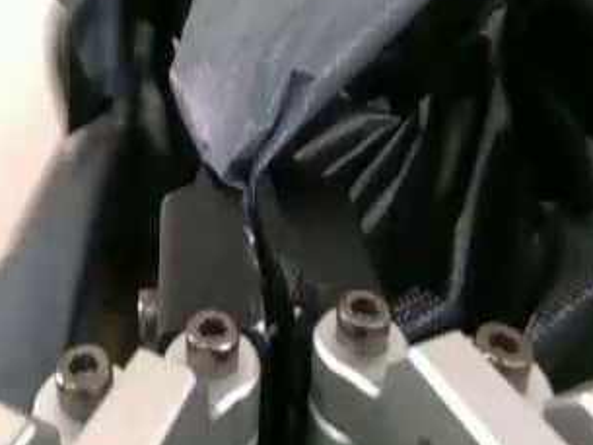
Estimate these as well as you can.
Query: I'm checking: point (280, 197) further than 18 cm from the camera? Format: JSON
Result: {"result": false}
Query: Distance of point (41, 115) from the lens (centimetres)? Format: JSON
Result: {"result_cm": 38}
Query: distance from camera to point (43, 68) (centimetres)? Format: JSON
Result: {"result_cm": 37}
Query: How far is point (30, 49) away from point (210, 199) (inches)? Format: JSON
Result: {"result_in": 12}
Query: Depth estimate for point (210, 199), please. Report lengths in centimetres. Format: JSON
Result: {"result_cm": 12}
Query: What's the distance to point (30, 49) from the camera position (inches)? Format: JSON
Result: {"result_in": 14}
